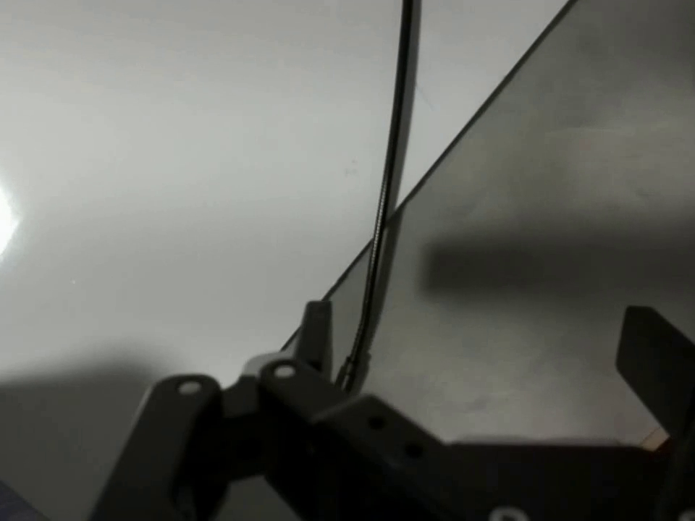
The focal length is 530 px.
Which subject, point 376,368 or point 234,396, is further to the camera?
point 376,368

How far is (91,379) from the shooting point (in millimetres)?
224

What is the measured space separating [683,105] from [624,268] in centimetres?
6.8

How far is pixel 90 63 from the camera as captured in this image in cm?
19.6

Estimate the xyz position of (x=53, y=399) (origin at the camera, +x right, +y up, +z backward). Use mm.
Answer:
(-120, -57, -226)

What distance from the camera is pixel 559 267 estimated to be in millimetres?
214

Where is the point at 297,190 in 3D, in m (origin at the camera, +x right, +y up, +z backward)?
(-0.019, 0.027, -0.206)

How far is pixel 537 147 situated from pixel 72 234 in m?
0.181

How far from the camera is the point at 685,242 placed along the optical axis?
0.693 feet

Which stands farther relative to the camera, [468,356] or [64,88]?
[468,356]

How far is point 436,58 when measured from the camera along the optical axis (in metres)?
0.194

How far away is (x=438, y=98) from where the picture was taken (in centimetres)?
19.8

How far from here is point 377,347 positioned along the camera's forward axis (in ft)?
0.728

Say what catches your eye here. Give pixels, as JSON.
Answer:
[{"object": "cable", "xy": [392, 137]}]

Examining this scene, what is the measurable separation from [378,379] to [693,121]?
0.536 ft

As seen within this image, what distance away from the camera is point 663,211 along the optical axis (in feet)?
0.683

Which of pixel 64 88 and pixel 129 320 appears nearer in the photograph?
pixel 64 88
